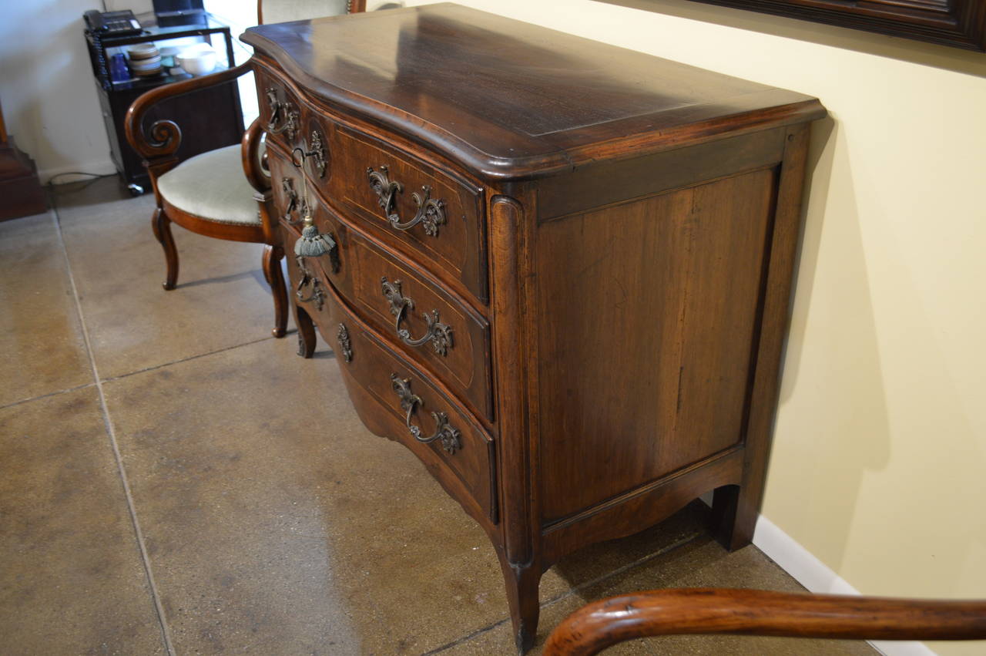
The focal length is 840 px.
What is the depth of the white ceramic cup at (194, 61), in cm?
367.6
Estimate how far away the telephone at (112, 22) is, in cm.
360.4
